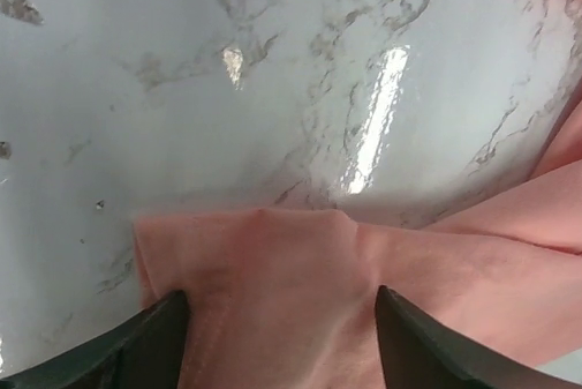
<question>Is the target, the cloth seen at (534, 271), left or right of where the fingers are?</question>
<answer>Hmm, right.</answer>
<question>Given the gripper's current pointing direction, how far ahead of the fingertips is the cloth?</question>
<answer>2.3 cm in the pointing direction.</answer>
